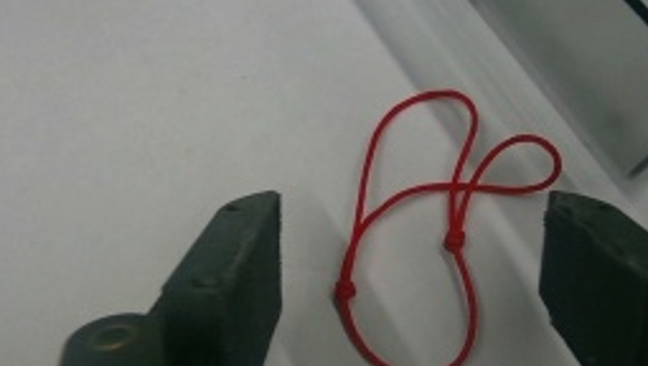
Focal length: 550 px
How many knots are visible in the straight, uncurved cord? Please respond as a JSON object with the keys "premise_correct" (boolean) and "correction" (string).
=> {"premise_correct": false, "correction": "The cord is not straight; it is curved into loops, and two knots are visible in it."}
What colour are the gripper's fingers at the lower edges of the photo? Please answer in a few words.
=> Very dark grey or black.
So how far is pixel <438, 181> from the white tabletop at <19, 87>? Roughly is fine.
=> 11 cm
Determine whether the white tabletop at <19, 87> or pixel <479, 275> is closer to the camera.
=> Pixel <479, 275>
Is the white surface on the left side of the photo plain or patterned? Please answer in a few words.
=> Plain, with no pattern.
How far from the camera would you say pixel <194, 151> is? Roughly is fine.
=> 13 cm
